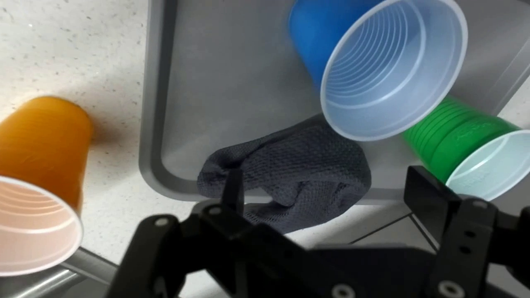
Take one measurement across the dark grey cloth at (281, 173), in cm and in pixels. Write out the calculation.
Physical size ≈ 11.0 cm
Opposite edges: (268, 135), (301, 228)
Size in pixels = √((301 − 268)² + (228 − 135)²) = 99 px
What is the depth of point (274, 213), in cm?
34.3
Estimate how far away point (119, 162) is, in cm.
31.4
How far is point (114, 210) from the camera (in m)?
0.352
